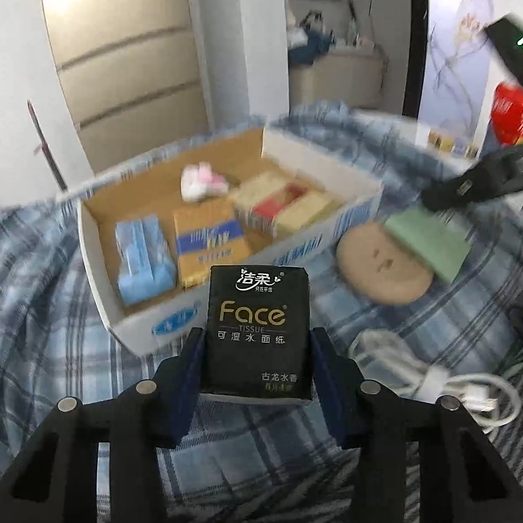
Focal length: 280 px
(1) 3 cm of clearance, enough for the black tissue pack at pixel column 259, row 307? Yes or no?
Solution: no
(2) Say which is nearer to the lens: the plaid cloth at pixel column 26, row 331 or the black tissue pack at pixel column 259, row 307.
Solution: black tissue pack
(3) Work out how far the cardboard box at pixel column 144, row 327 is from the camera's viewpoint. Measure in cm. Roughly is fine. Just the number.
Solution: 15
